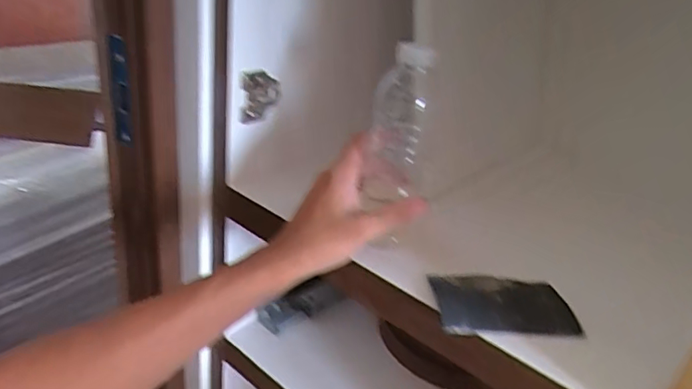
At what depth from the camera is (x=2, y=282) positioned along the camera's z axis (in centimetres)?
95.7

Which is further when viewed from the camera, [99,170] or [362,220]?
[99,170]

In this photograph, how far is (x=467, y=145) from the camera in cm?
63.8

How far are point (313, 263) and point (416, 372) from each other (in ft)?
0.921

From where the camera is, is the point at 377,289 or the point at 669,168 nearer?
the point at 377,289

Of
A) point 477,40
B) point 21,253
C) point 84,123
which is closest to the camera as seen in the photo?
point 477,40

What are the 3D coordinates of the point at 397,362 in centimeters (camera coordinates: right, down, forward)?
(6.3, 20.4, 64.3)

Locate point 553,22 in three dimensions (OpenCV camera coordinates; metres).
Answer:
(0.305, -0.253, 0.778)

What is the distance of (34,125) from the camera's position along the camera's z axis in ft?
3.944

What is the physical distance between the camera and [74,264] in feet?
3.379

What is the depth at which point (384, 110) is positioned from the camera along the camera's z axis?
0.462 m

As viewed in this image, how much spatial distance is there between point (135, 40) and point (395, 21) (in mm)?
353

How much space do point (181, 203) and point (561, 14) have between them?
1.933 ft

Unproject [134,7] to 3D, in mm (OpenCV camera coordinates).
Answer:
(-205, -181, 513)

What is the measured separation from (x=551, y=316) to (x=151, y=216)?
0.435 m

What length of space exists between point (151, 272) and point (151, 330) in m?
0.288

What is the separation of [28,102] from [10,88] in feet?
0.192

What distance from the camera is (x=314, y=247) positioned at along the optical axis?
43.1 cm

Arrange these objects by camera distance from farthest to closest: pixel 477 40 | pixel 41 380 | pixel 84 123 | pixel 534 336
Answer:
pixel 84 123, pixel 477 40, pixel 534 336, pixel 41 380

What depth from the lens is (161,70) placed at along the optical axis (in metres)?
0.544

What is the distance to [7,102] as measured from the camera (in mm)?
1223

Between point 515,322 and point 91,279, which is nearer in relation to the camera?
point 515,322

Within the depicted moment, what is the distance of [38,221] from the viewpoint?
3.118 ft
